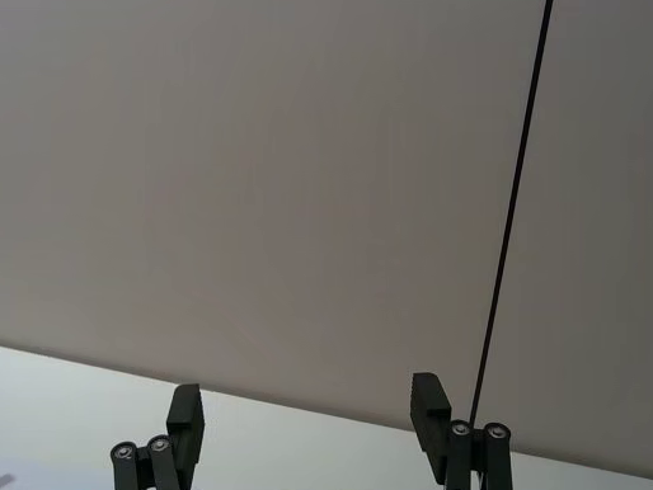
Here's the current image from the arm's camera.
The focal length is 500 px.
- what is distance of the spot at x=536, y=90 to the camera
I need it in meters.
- Approx. 0.344 meters
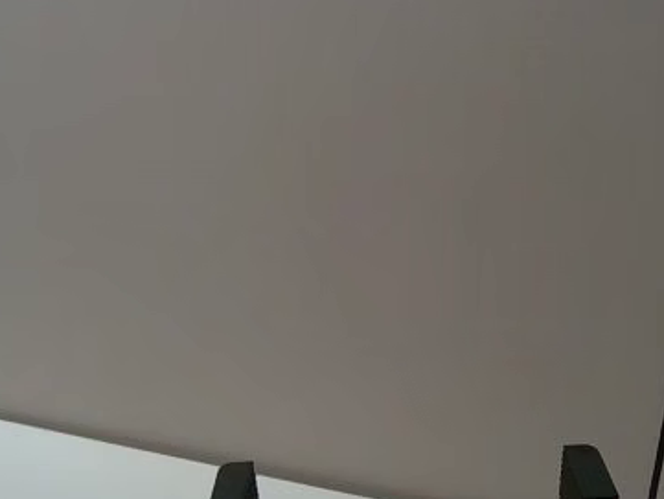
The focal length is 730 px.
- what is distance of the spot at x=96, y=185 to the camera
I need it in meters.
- Approx. 0.504 meters
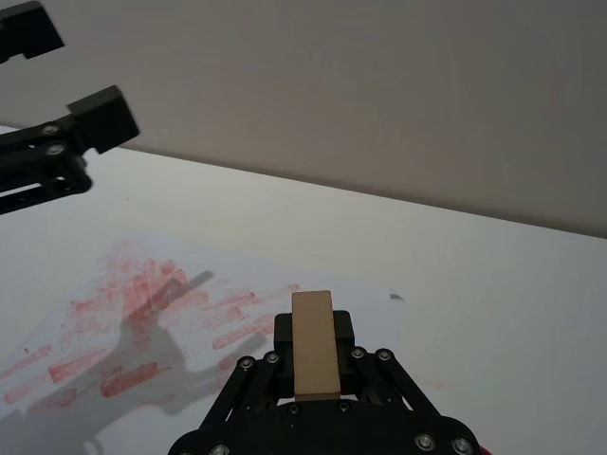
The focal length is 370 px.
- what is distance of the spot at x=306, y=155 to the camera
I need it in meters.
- Approx. 0.460 meters
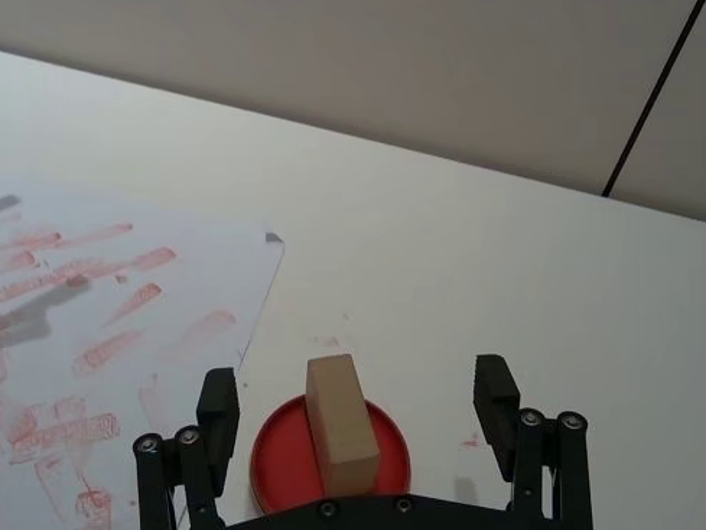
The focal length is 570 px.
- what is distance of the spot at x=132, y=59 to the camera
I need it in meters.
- Approx. 0.465 meters
